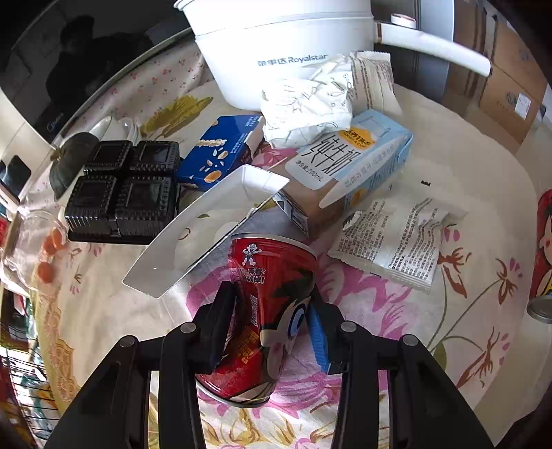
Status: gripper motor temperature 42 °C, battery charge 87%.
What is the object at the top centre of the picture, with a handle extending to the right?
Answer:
A white pot with a handle.
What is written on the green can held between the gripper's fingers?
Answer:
The can is red, not green.
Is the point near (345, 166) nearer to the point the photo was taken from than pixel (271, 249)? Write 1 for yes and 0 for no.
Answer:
0
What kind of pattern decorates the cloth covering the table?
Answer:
A floral pattern.
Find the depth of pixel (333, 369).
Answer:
5.8 cm.
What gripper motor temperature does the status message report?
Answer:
42 °C
